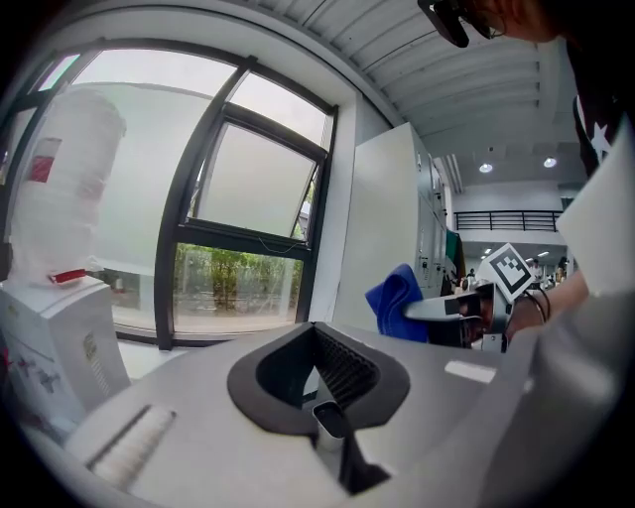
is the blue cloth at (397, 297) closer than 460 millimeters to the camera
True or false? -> True
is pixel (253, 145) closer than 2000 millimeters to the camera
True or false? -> True
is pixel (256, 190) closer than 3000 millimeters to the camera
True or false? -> True
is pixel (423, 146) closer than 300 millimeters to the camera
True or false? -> False
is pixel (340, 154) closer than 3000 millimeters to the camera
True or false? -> True
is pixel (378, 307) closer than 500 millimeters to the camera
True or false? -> True
